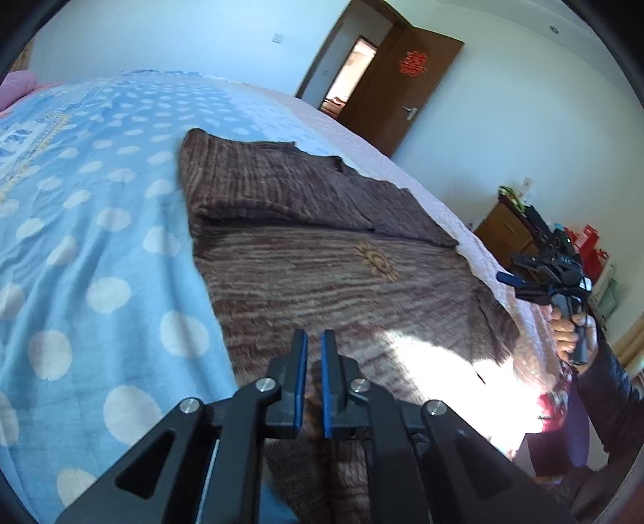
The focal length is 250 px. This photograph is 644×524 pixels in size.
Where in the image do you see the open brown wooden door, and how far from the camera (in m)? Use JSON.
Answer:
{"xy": [403, 87], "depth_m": 1.892}

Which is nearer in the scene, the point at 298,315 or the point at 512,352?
the point at 298,315

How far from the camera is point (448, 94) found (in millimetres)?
1643

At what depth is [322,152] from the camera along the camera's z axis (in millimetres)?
445

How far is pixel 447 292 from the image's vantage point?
278 millimetres

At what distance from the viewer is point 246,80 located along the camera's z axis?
1.61m

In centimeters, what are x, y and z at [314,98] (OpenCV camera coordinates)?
(-1.0, -309.7, 351.6)

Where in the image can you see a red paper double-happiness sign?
(413, 65)

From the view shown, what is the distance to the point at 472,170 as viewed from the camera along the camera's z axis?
169.8cm

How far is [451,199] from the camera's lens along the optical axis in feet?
6.29

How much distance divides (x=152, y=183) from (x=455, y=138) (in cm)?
242.0

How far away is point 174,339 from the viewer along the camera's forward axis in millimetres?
112

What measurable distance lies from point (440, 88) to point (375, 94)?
76.0 centimetres

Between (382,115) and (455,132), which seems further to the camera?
(382,115)

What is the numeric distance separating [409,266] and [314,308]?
0.522 feet

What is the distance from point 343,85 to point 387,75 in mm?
1991

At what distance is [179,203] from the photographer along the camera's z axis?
18.3 cm

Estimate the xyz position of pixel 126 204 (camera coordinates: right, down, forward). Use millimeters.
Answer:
(-158, -59, 156)
